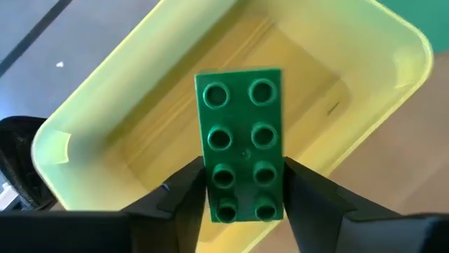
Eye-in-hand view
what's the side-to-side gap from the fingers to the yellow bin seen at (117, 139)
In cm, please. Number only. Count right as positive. -9.8
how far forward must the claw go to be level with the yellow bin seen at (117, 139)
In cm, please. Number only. 7.2
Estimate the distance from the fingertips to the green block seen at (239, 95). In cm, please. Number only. 4.1
